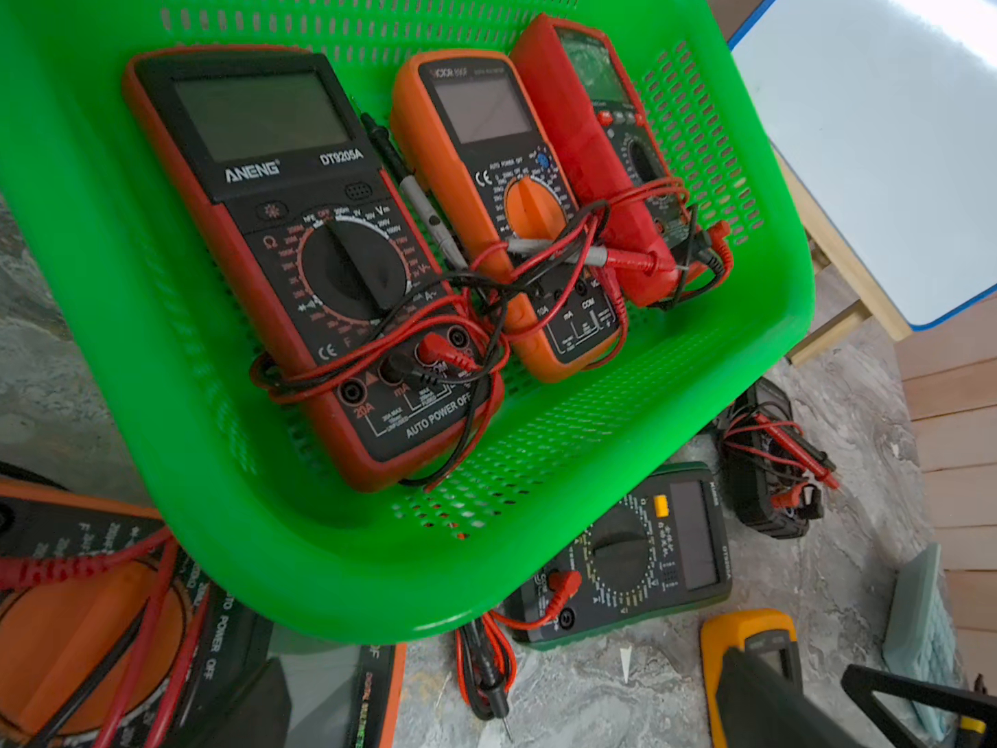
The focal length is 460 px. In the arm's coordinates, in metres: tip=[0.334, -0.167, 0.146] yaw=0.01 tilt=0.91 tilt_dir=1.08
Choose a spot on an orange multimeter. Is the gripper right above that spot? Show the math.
Orange multimeter: at (33, 633)
Spot straight below the gripper: (437, 649)
Offset right in the picture ≈ -0.092 m
Offset up in the picture ≈ 0.005 m
Picture right, in the arm's axes = (cos(yaw), sin(yaw)) = (cos(0.01), sin(0.01)) = (1.000, 0.010)
Picture up, in the arm's axes = (-sin(yaw), cos(yaw)) = (-0.010, 1.000)
Move = offset right * picture right + offset up * picture up = -0.092 * (1.000, 0.010) + 0.005 * (-0.010, 1.000) = (-0.092, 0.004) m
Target = tip + move = (0.334, -0.167) + (-0.092, 0.004) = (0.242, -0.163) m
Length of the move = sqrt((-0.092)^2 + 0.004^2) = 0.092 m
Lined up (within 0.02 m)? 0.092 >= 0.02, so no
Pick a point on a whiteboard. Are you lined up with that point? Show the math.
Whiteboard: at (967, 135)
Spot straight below the gripper: (437, 649)
Offset right in the picture ≈ 0.349 m
Offset up in the picture ≈ 0.281 m
Picture right, in the arm's axes = (cos(yaw), sin(yaw)) = (cos(0.01), sin(0.01)) = (1.000, 0.010)
Picture up, in the arm's axes = (-sin(yaw), cos(yaw)) = (-0.010, 1.000)
Move = offset right * picture right + offset up * picture up = 0.349 * (1.000, 0.010) + 0.281 * (-0.010, 1.000) = (0.346, 0.284) m
Target = tip + move = (0.334, -0.167) + (0.346, 0.284) = (0.680, 0.117) m
Length of the move = sqrt(0.346^2 + 0.284^2) = 0.448 m
Lined up (within 0.02 m)? 0.448 >= 0.02, so no
